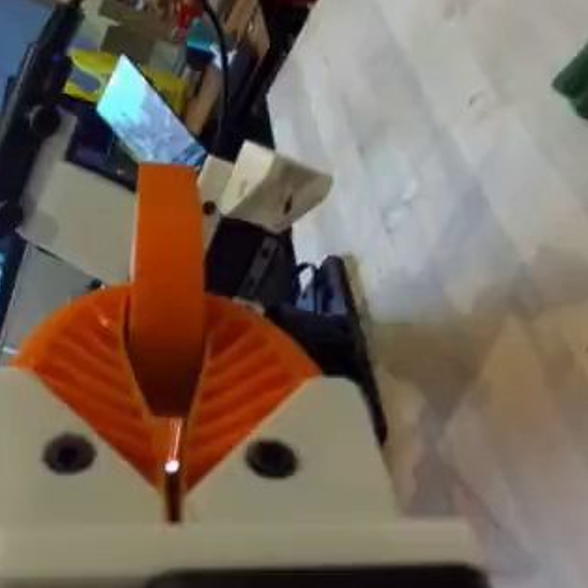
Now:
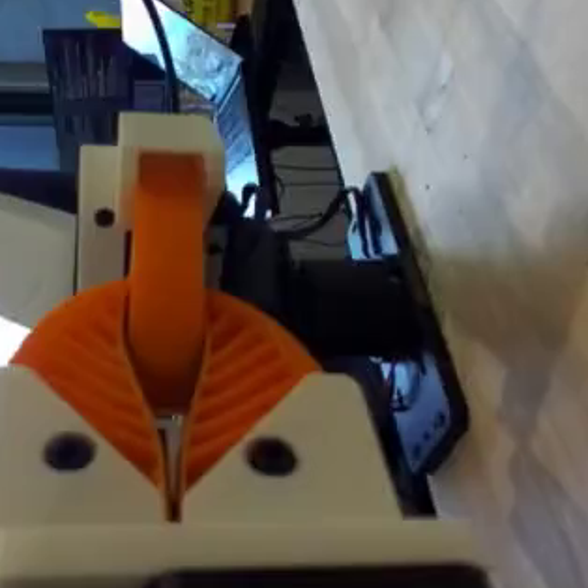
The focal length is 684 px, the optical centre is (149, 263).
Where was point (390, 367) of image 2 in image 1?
hidden
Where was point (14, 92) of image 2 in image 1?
out of view
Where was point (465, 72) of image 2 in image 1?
[427, 193]
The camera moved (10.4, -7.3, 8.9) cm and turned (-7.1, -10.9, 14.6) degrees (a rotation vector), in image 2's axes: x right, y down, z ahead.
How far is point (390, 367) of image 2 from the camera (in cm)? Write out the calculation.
Same point in image 1: hidden, so can't triangulate
Estimated depth ≈ 43.5 cm
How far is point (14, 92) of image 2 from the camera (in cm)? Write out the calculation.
Same point in image 1: out of view, so can't triangulate
Estimated depth ≈ 355.7 cm
